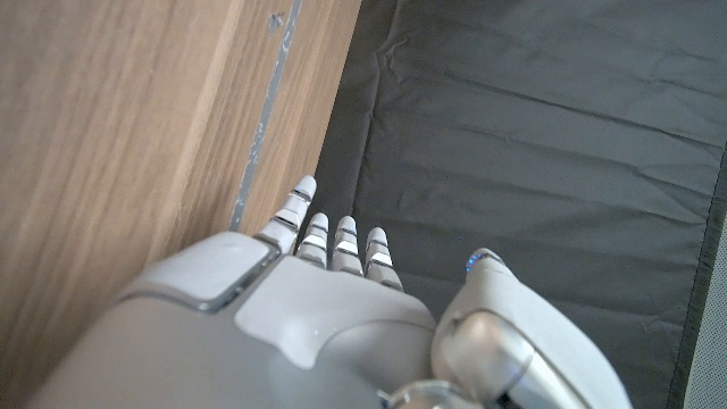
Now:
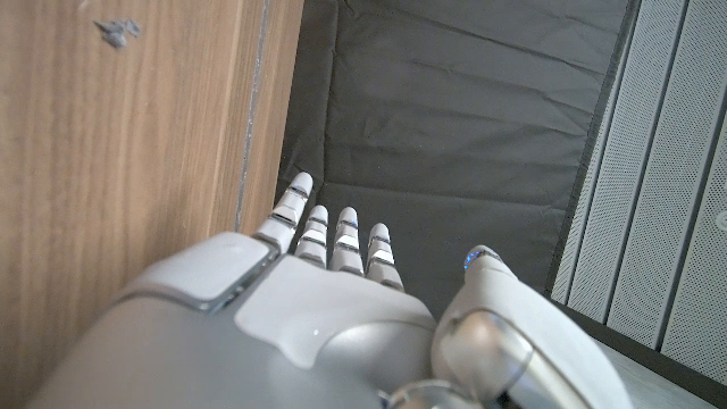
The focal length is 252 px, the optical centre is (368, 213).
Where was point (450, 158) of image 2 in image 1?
[509, 242]
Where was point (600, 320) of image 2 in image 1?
out of view
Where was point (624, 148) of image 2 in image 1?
out of view
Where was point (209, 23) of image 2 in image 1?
[120, 64]
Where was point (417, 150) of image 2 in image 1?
[466, 230]
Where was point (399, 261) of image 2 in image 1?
hidden
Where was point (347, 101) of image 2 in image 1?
[382, 170]
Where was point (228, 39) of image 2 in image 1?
[187, 94]
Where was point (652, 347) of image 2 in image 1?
out of view
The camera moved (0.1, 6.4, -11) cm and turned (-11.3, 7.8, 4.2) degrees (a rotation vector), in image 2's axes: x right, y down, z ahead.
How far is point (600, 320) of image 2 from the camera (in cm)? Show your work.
In image 1: out of view, so can't triangulate
Depth by eye ~ 121.7 cm
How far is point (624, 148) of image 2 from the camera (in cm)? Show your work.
In image 1: out of view, so can't triangulate
Depth by eye ~ 123.2 cm
